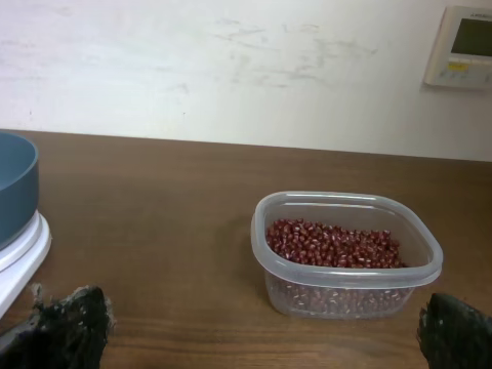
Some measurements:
- Pushing it away from the image centre, which direction does the bowl @ x=325, y=292 go: left or right? Format: JSON
- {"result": "right"}
- Which side should I shove the bowl @ x=325, y=292 from, left or right, so it slides out of the frame across the more distant side edge? Format: JSON
- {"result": "right"}
